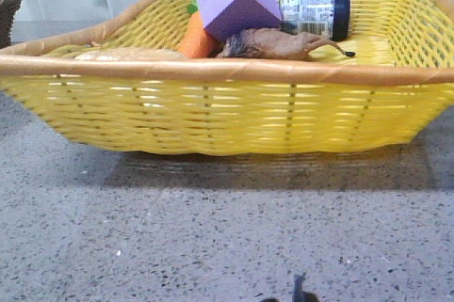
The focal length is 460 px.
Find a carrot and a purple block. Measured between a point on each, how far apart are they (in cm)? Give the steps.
Carrot: pixel (197, 44), depth ≈ 44.8 cm
Purple block: pixel (229, 11), depth ≈ 45.0 cm
Difference across the image ≈ 4.4 cm
Depth difference = 45.0 - 44.8 = 0.2 cm
Distance = √(difference across the image² + depth difference²) = √(4.4² + 0.2²) = 4.4 cm
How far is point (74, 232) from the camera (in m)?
0.253
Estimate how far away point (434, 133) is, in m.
0.340
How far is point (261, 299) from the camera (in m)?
0.206
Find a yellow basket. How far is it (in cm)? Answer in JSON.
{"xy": [426, 52], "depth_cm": 36.0}
